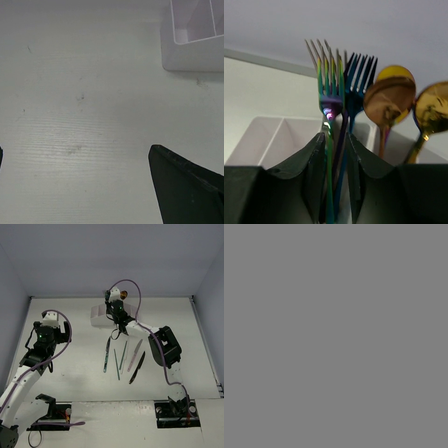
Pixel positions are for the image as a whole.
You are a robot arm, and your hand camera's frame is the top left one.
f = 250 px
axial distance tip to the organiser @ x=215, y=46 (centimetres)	21.7
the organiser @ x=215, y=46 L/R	right
